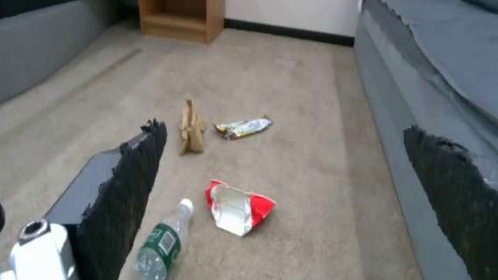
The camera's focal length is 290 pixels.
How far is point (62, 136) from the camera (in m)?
0.819
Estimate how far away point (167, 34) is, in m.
1.582
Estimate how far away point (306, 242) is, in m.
0.618
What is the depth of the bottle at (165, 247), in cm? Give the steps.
True size ≈ 5.9 cm
Edges: (147, 239), (178, 254)
Size in pixels = √((178 - 147)² + (254 - 239)²) = 34 px
Depth = focal length · true size / size in pixels = 290 · 5.9 / 34 = 50.3 cm
